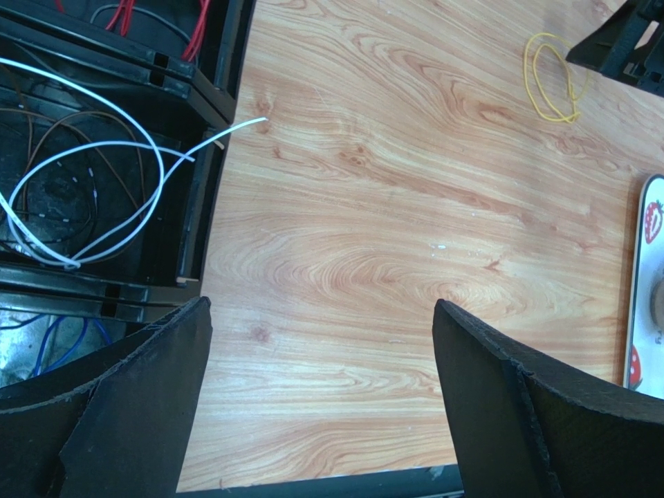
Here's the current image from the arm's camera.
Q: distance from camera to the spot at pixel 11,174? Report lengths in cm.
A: 26.2 cm
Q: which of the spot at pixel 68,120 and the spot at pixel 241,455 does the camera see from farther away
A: the spot at pixel 241,455
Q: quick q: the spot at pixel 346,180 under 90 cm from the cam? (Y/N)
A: Y
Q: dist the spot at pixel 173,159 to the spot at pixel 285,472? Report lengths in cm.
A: 25.4 cm
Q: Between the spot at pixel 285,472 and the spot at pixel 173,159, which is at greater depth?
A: the spot at pixel 285,472
